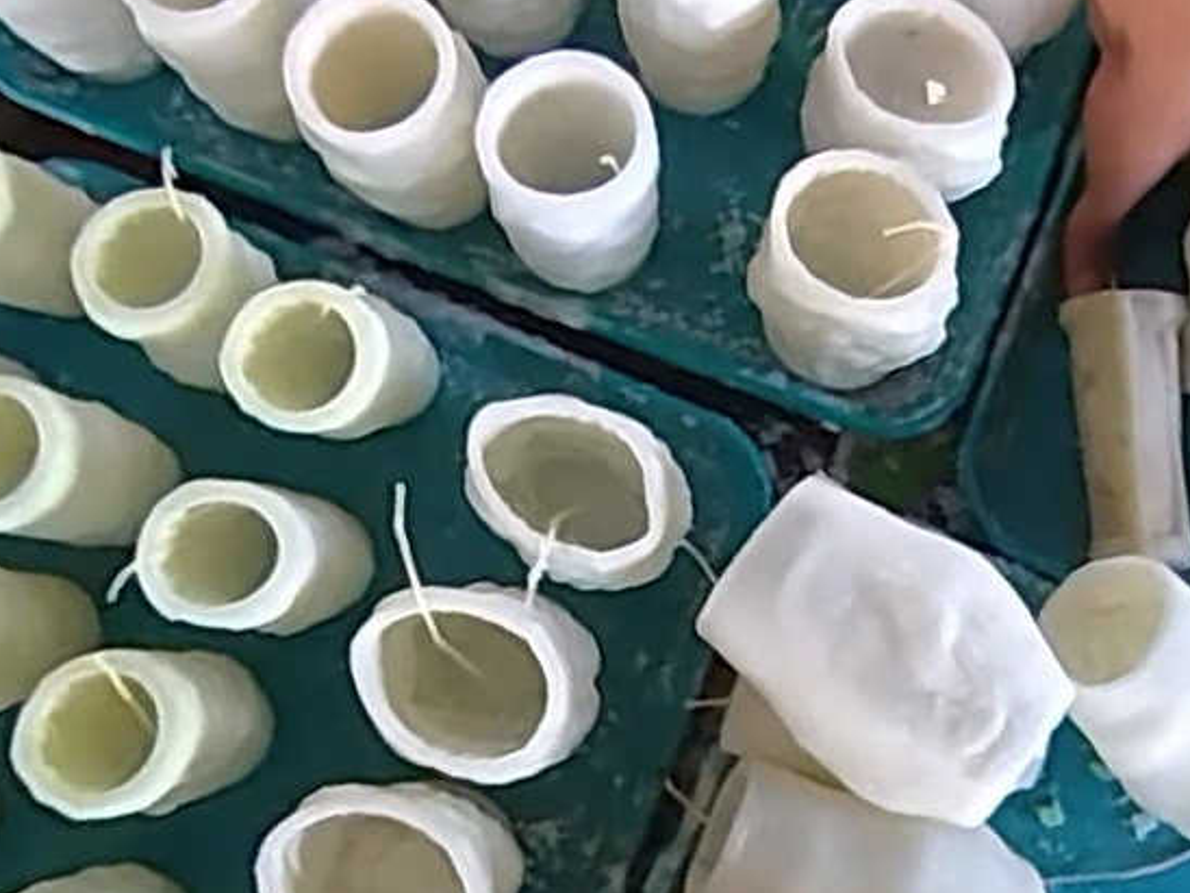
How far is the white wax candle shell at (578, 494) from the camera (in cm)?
50.4
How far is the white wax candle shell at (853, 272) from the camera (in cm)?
52.0
